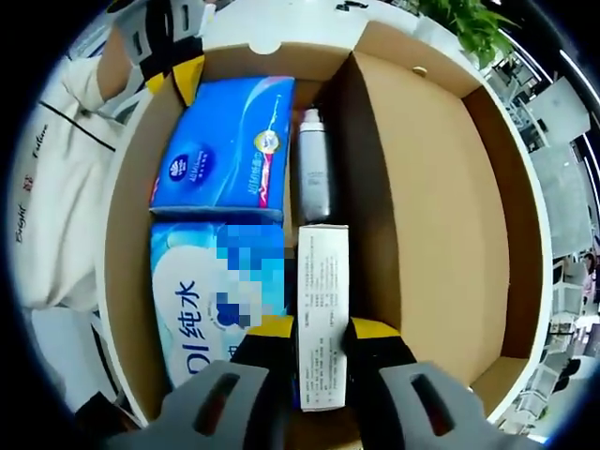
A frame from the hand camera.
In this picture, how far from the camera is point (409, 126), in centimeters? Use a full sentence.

Measured from the camera, point (409, 126) is 10.6 centimeters away.

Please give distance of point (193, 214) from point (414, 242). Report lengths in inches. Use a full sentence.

The direct distance between point (193, 214) and point (414, 242) works out to 5.0 inches.

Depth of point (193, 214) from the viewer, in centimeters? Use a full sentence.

Point (193, 214) lies at roughly 10.7 centimeters from the camera.

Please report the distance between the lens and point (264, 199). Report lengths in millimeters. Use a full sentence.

The z-distance from the camera to point (264, 199) is 113 millimeters.

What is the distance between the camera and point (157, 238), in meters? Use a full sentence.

In this image, the depth of point (157, 238) is roughly 0.100 meters.

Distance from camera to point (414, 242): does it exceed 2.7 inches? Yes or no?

Yes.

